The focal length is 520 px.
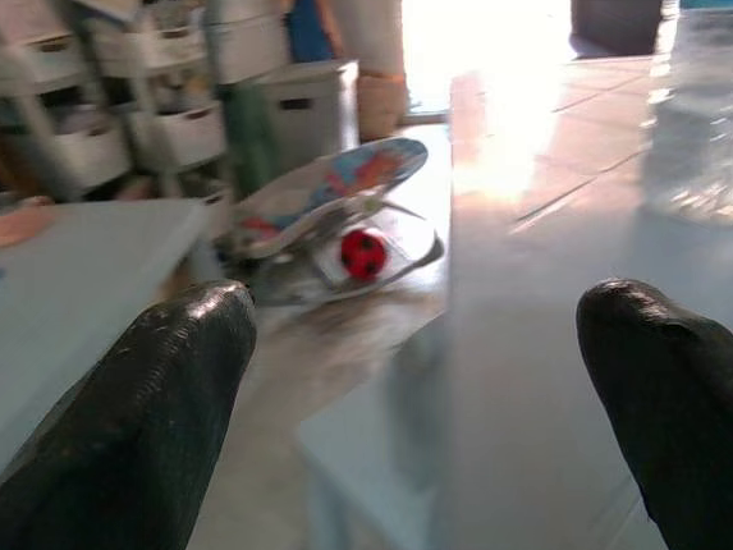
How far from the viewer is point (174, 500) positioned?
7.0cm

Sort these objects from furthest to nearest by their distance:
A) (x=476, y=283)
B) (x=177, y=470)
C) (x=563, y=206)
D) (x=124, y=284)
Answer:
1. (x=124, y=284)
2. (x=563, y=206)
3. (x=476, y=283)
4. (x=177, y=470)

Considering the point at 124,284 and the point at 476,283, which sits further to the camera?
the point at 124,284

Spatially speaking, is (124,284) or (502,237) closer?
(502,237)

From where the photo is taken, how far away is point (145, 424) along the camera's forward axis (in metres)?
0.061

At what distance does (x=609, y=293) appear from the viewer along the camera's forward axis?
3.60 inches

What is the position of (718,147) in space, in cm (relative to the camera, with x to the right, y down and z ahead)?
(17.0, -6.2, 24.5)

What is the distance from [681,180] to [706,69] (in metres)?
0.053

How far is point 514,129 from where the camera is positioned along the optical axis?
1.343ft

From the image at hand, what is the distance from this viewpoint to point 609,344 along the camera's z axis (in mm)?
89

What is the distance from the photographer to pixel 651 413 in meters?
0.076

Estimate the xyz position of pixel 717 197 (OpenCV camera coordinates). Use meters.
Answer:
(0.174, -0.038, 0.251)

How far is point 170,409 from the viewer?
0.221 ft

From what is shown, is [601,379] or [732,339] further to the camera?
[601,379]

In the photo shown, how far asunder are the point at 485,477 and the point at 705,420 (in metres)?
0.067

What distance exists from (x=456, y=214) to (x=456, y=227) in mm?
15

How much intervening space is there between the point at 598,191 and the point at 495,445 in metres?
0.203

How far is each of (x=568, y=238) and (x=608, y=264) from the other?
2.7 cm

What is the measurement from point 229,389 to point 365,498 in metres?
0.616

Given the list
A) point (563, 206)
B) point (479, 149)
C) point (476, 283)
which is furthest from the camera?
point (479, 149)

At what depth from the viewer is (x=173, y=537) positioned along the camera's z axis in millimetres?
70

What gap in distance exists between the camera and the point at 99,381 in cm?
6.6

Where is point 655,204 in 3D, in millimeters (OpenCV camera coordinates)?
(150, -37, 264)
